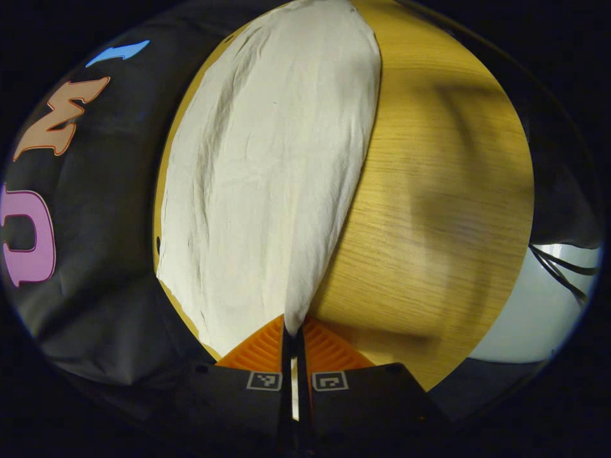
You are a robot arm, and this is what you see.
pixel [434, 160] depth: 8.3cm
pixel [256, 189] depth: 16.8cm
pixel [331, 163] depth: 11.3cm
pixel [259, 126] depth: 16.8cm
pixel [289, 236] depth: 14.4cm
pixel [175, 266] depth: 33.0cm
